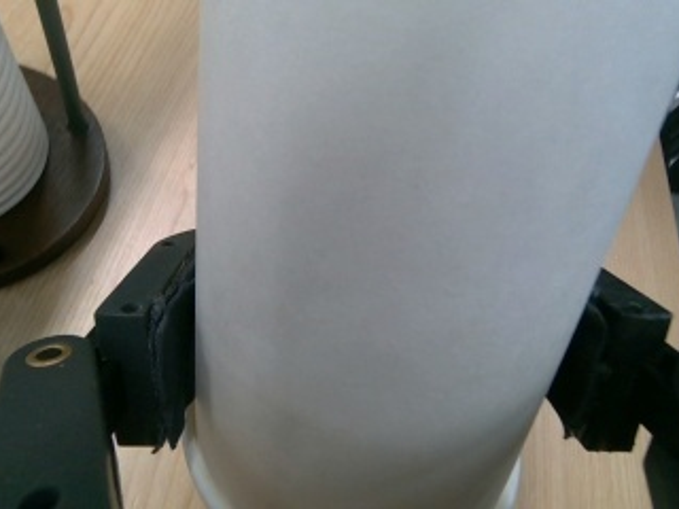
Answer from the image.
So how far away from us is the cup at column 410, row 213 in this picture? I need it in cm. 5.0 cm
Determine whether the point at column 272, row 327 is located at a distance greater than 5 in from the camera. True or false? false
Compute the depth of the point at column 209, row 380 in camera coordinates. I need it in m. 0.075 m
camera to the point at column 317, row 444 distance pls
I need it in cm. 6.6 cm
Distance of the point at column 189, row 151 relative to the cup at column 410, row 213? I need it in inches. 7.1 in
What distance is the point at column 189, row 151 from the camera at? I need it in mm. 208 mm
